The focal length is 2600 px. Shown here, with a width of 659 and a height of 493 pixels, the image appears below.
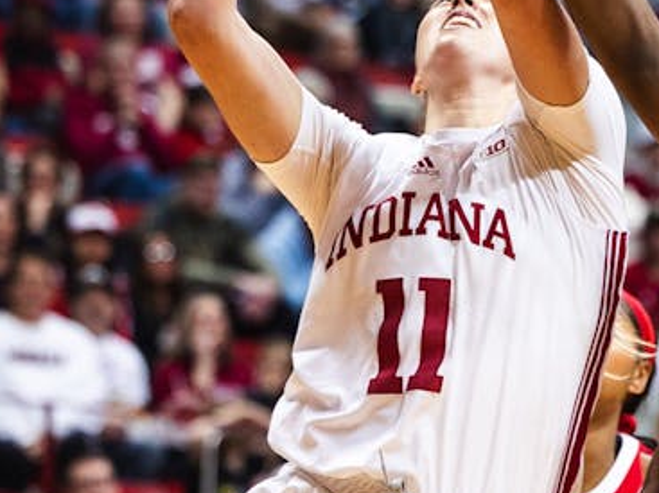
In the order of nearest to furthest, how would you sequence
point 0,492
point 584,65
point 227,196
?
point 584,65 < point 0,492 < point 227,196

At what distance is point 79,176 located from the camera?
1264cm

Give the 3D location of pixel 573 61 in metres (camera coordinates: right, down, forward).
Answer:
(0.44, -0.33, 4.68)

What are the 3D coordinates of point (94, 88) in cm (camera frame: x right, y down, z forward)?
(-115, -77, 1278)

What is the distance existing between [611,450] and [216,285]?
6074 millimetres

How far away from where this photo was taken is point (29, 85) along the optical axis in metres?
12.9

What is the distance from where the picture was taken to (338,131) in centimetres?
511

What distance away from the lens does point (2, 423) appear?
1065cm

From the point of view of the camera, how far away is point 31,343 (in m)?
10.7

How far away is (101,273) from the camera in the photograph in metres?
11.1

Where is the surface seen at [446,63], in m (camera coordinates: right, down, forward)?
(0.23, -0.36, 5.11)

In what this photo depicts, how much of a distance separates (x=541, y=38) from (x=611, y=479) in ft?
4.93

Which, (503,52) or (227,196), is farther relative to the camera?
(227,196)

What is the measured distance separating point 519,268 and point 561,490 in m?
0.44

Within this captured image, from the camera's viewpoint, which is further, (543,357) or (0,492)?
(0,492)

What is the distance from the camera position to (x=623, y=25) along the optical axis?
4232mm

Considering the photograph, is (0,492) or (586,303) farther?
(0,492)

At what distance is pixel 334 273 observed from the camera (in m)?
4.93

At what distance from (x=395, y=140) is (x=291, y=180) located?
22 centimetres

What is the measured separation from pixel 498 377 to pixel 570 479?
31 cm

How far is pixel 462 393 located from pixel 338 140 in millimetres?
653

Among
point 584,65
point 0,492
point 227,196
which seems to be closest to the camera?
point 584,65

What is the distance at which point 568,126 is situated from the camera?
4.79 m
